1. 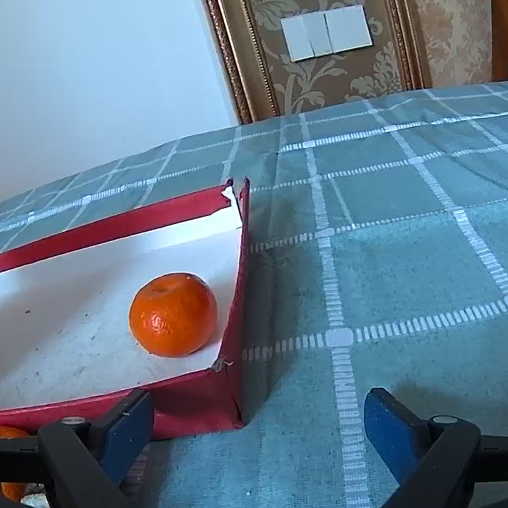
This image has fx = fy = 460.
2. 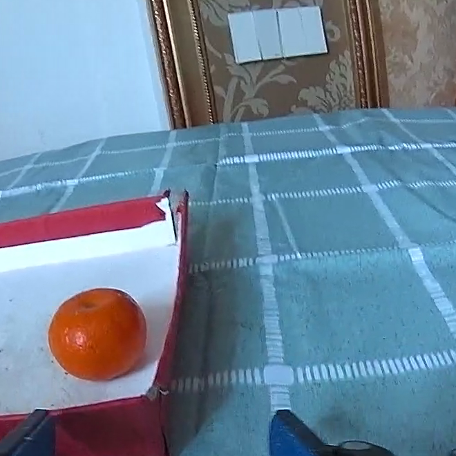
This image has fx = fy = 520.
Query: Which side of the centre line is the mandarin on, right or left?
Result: Left.
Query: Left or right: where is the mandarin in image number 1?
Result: Left.
